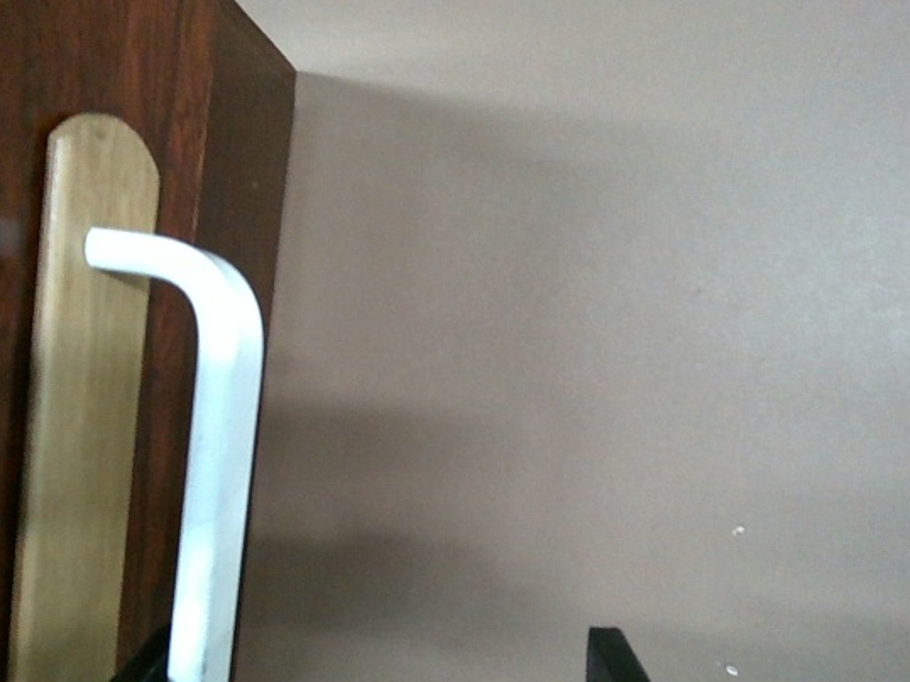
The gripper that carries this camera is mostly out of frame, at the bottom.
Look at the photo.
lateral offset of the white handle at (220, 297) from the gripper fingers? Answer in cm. Left by 3.0 centimeters.
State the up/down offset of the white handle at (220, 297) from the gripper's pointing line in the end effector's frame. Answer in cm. Up by 8.7 centimeters.
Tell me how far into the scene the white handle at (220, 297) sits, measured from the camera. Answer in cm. Approx. 12.3 centimeters.
